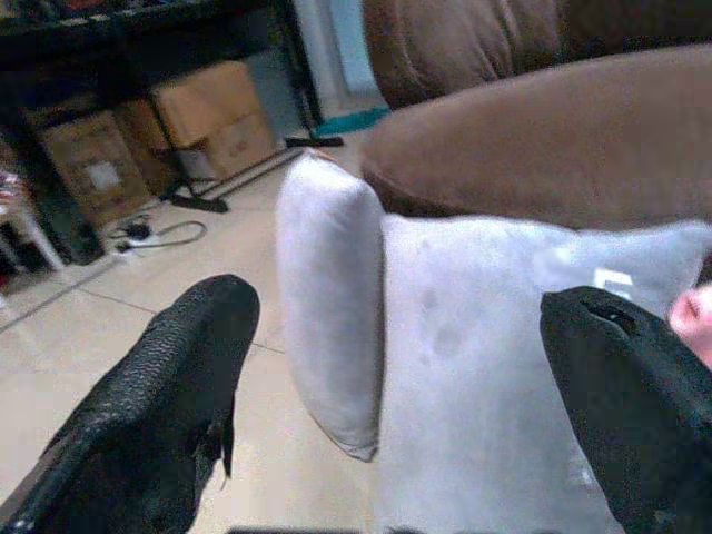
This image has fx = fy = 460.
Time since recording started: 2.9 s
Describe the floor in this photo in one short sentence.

The floor is covered in pale, cream-coloured tiles.

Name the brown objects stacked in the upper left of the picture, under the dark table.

Cardboard boxes

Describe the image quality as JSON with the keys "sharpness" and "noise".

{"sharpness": "blurry", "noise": "grainy"}

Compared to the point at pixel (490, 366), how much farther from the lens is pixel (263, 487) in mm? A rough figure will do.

Around 298 millimeters.

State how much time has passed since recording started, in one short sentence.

2.9 seconds have passed since recording started.

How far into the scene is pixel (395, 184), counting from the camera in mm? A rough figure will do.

Around 545 millimeters.

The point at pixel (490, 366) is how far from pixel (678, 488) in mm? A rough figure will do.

Around 291 millimeters.

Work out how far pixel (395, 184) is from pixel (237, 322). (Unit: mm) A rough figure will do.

Around 475 millimeters.

